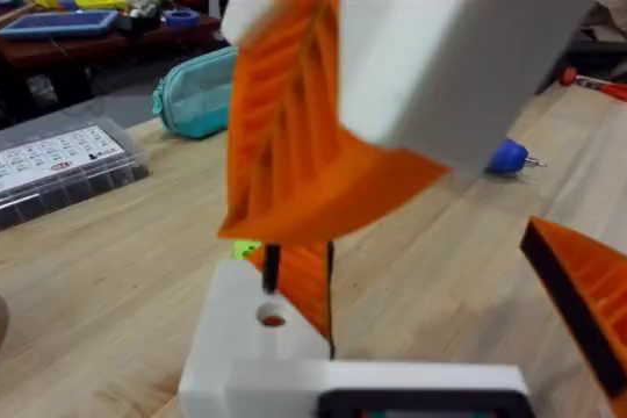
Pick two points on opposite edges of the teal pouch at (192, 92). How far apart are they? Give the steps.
Actual size ~ 11.1 cm
Endpoints: (187, 137), (196, 57)
Size in pixels = sqrt((196 - 187)**2 + (137 - 57)**2) = 81 px
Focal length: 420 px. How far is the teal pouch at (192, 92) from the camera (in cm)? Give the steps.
Distance from the camera = focal length * actual size / size in pixels = 420 * 11.1 / 81 = 57.6 cm
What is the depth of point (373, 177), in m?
0.09
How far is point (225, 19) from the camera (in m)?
0.15
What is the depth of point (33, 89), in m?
2.42
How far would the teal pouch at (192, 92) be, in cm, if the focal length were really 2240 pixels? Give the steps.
Distance from the camera = focal length * actual size / size in pixels = 2240 * 11.1 / 81 = 307.0 cm
